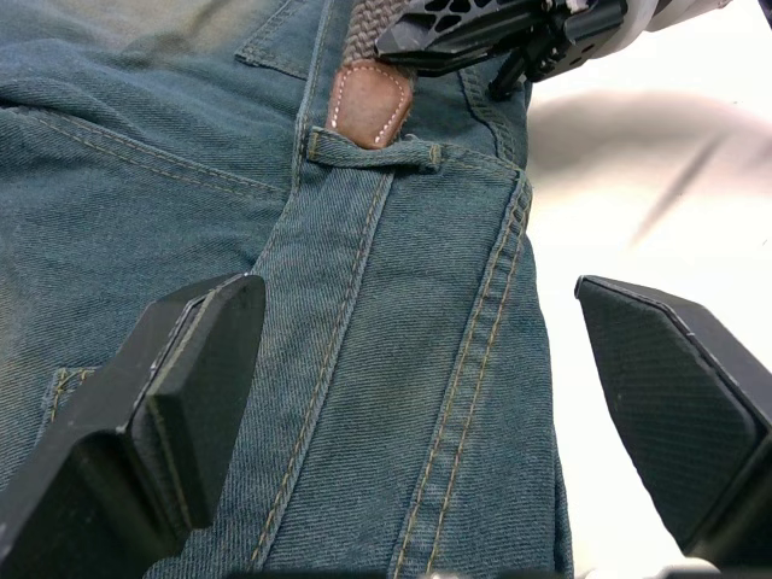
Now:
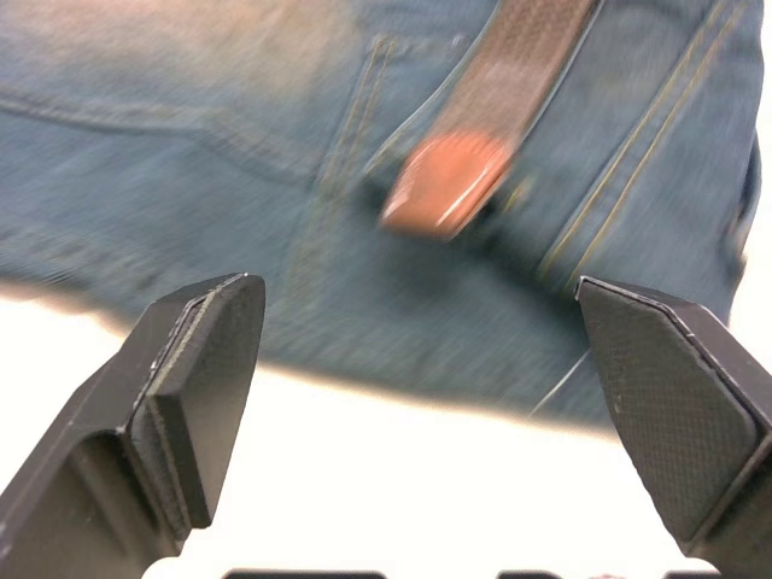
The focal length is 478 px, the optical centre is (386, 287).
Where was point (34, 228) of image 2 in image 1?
out of view
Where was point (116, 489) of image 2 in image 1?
on the gripper
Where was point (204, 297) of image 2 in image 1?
on the gripper
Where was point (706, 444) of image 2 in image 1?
on the gripper
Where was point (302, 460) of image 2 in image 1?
out of view
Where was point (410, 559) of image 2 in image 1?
out of view
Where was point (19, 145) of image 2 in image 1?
out of view
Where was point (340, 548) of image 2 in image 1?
out of view
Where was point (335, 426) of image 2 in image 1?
out of view
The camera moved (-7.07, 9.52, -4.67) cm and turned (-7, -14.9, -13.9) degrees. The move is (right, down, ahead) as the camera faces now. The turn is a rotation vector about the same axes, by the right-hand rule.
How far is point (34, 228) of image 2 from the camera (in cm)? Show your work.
Same point in image 1: out of view, so can't triangulate
Depth by eye ≈ 21.0 cm
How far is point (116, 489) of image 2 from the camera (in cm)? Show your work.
Same point in image 1: it moves with the camera, so can't triangulate
Depth by eye ≈ 5.4 cm
